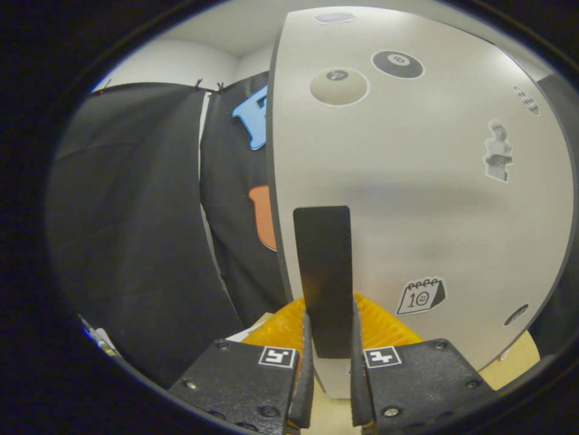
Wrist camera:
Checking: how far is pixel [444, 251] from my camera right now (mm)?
118 mm
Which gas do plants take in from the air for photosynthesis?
Carbon dioxide
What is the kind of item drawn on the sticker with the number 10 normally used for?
A calendar is used to keep track of dates.
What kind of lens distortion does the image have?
Fisheye, with curved edges and dark corners
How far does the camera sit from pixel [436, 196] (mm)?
114 mm
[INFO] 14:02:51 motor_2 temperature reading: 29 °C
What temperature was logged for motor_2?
The log gives a temperature of 29 °C for motor_2.
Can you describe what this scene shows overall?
A two-fingered gripper with black and yellow parts holds a flat dark rectangular object in front of a large pale board. The board has several black, white and grey stickers on it, including a ball with a number and a calendar page. To the left, black cloth hangs with a blue shape and an orange shape in front of it.
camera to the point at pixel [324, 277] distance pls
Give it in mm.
108 mm
